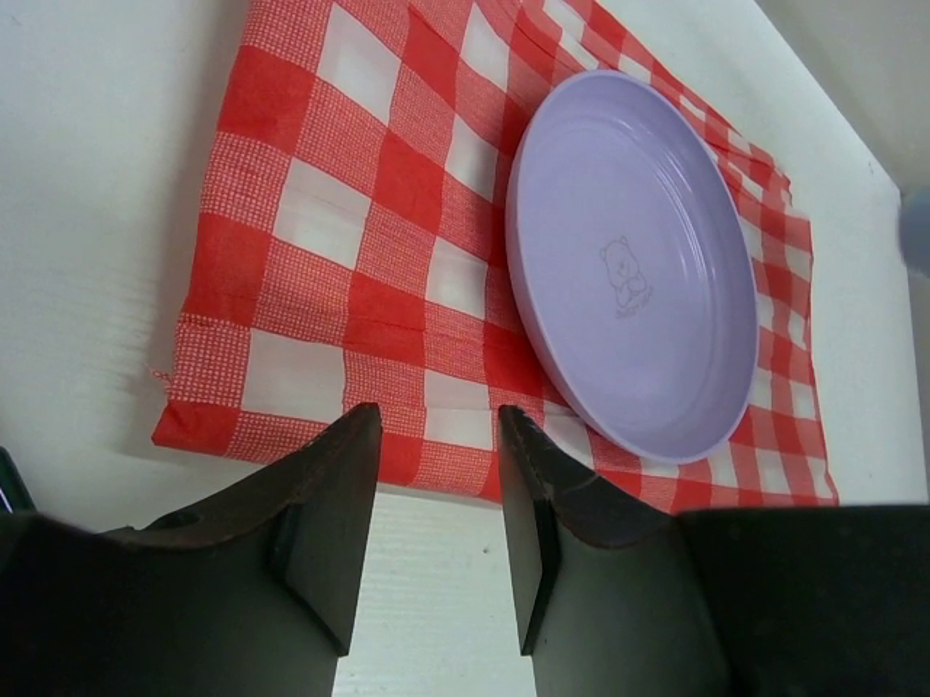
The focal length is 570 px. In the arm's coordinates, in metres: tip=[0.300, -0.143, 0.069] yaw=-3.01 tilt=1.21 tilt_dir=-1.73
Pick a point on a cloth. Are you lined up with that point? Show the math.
Cloth: pixel (350, 283)
Spot straight below the gripper: (339, 436)
Gap right in the image ≈ -0.008 m
Gap up in the image ≈ 0.048 m
Image right, in the arm's axes = (cos(yaw), sin(yaw)) = (cos(-3.01), sin(-3.01)) = (-0.991, -0.131)
Image up, in the arm's axes = (-sin(yaw), cos(yaw)) = (0.131, -0.991)
Move = gap right · image right + gap up · image up = -0.008 · (-0.991, -0.131) + 0.048 · (0.131, -0.991) = (0.014, -0.047) m
Goal = tip + move = (0.300, -0.143) + (0.014, -0.047) = (0.314, -0.190) m
Length of the move = √(0.014² + (-0.047)²) = 0.049 m
Lined up (within 0.02 m)? 0.049 ≥ 0.02, so no
